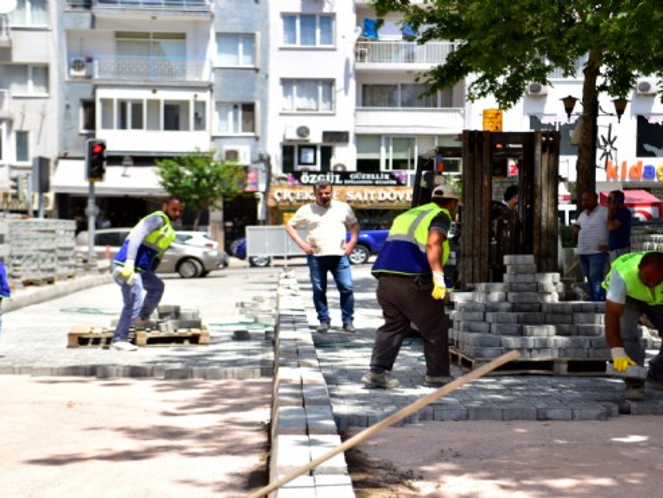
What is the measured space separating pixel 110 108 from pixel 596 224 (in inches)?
1336

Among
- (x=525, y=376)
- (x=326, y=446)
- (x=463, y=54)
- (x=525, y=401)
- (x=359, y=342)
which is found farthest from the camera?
(x=463, y=54)

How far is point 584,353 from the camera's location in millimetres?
8991

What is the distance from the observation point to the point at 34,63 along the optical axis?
46.3 m

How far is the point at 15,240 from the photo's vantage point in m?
22.1

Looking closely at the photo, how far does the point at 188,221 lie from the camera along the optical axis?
46.8 meters

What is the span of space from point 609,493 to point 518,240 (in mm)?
6504

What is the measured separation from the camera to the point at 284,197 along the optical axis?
45202 mm

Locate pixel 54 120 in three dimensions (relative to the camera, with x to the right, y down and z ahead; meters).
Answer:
(-11.09, -5.14, 45.98)

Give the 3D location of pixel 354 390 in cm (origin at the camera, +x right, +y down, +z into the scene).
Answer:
(17, 103, 829)

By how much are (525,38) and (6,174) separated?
3125 centimetres

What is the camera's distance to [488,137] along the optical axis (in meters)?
11.1

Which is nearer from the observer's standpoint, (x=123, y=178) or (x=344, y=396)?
(x=344, y=396)

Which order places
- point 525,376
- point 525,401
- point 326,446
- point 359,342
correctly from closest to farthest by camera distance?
point 326,446 < point 525,401 < point 525,376 < point 359,342

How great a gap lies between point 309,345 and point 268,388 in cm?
110

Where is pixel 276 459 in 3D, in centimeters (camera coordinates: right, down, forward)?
(-27, 102, 556)

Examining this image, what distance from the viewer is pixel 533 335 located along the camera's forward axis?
9.07m

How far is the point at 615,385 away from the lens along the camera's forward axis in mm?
8696

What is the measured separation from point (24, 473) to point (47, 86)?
138ft

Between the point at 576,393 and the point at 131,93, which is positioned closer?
the point at 576,393

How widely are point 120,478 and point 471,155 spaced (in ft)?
19.9

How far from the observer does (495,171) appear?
1170 cm

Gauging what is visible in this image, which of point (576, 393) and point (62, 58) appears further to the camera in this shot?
point (62, 58)
